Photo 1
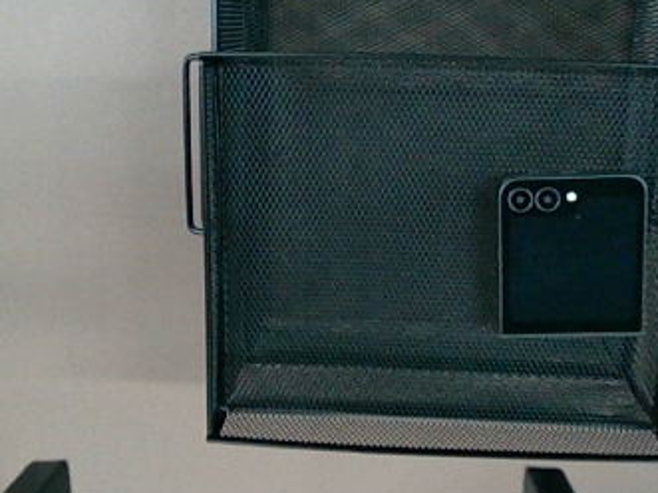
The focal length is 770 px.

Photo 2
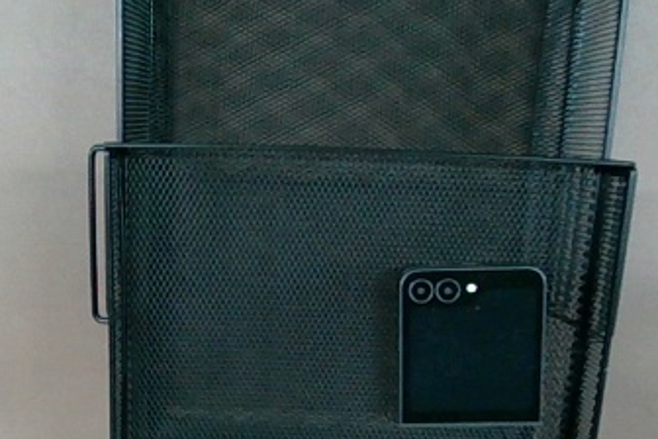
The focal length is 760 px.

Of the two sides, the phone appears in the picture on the right.
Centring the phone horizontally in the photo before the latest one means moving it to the left.
